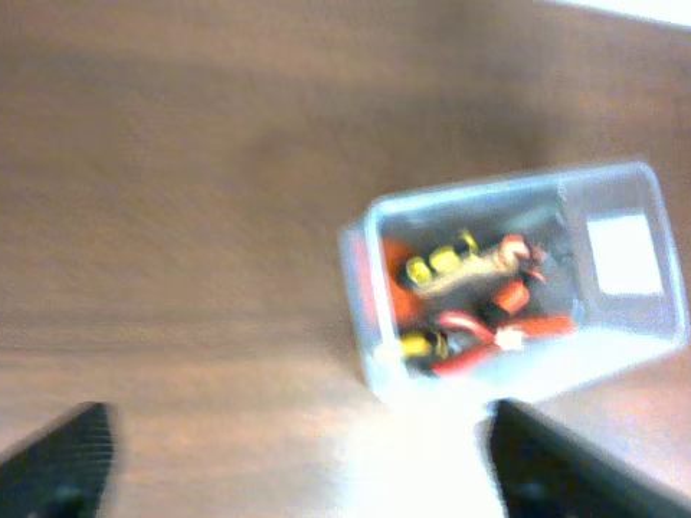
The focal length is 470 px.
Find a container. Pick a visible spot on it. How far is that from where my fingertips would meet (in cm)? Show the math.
Where the fingertips would meet: pixel (299, 425), depth ≈ 9.5 cm
Container: pixel (585, 213), depth ≈ 54.1 cm
Ahead = object depth − fingertip depth = 54.1 − 9.5 = 44.6 cm
Right of the fingertips ≈ 32.9 cm
Down from the fingertips ≈ -8.7 cm
Distance = √(ahead² + right² + down²) = √(44.6² + 32.9² + (-8.7)²) = 56.1 cm
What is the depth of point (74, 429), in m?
0.079
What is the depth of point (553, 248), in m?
0.538
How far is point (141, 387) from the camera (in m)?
0.398
